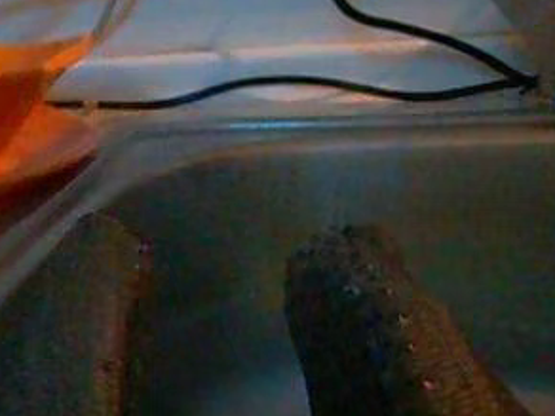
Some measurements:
Checking point (249, 116) against point (111, 363), the farther from the camera turns out to be point (249, 116).
Measured from the camera, point (29, 320) is 7.1 centimeters away.
In camera coordinates, point (105, 200) has a depth of 36.2 centimeters.
Comparing point (227, 187) with point (111, 82), the object at greater depth is point (111, 82).
Seen from the camera, point (289, 211) lies at a depth of 43.4 centimeters.
